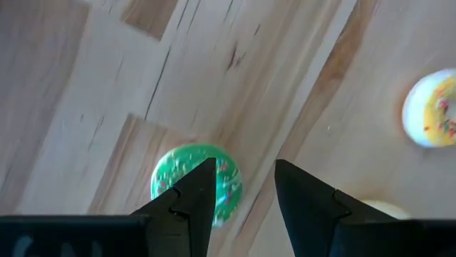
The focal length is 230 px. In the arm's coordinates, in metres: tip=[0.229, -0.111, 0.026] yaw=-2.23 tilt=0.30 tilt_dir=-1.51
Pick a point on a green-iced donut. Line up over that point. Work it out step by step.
Green-iced donut: at (186, 156)
Going straight down, the gripper lands at: (234, 154)
Offset right in the picture ≈ -0.029 m
Offset up in the picture ≈ 0.003 m
Picture right, in the arm's axes = (cos(yaw), sin(yaw)) = (cos(-2.23), sin(-2.23)) = (-0.612, -0.790)
Picture up, in the arm's axes = (-sin(yaw), cos(yaw)) = (0.790, -0.612)
Move = offset right × picture right + offset up × picture up = -0.029 × (-0.612, -0.790) + 0.003 × (0.790, -0.612) = (0.020, 0.021) m
Target = tip + move = (0.229, -0.111) + (0.020, 0.021) = (0.249, -0.090) m
Length of the move = √(0.020² + 0.021²) = 0.029 m
Already lined up (within 0.02 m)? 0.029 ≥ 0.02, so no
